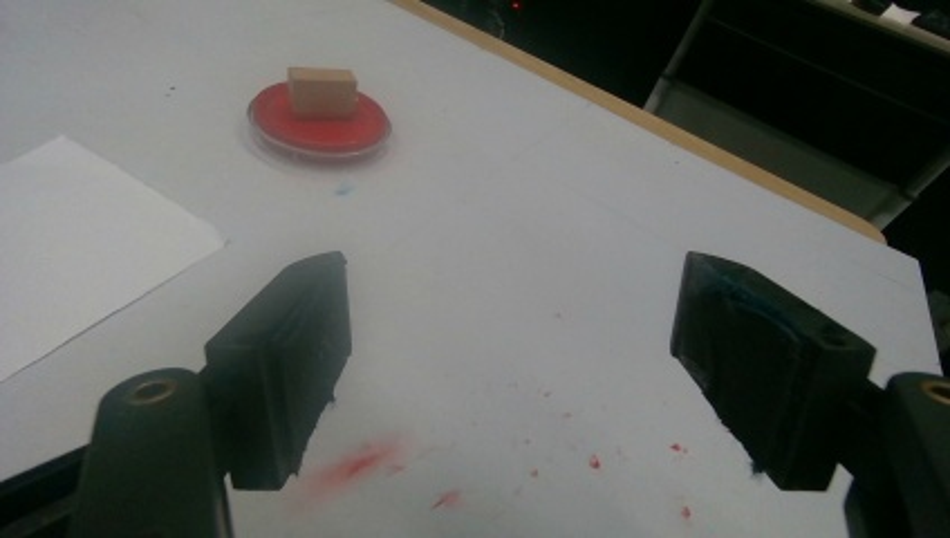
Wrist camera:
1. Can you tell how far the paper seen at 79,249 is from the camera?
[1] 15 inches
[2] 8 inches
[2] 8 inches
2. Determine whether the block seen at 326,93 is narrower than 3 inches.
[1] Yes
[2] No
[1] Yes
